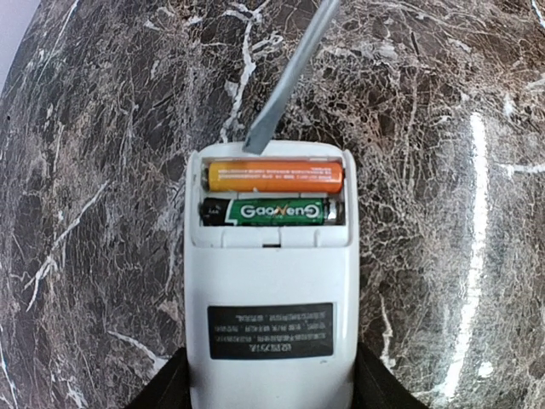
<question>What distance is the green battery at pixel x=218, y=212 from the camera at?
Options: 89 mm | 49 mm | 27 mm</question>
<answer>89 mm</answer>
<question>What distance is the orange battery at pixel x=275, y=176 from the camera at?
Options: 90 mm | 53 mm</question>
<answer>90 mm</answer>
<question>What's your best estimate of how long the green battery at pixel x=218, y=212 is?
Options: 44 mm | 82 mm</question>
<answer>44 mm</answer>
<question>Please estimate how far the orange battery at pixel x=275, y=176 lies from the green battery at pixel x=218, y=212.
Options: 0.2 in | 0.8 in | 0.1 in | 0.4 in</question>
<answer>0.8 in</answer>
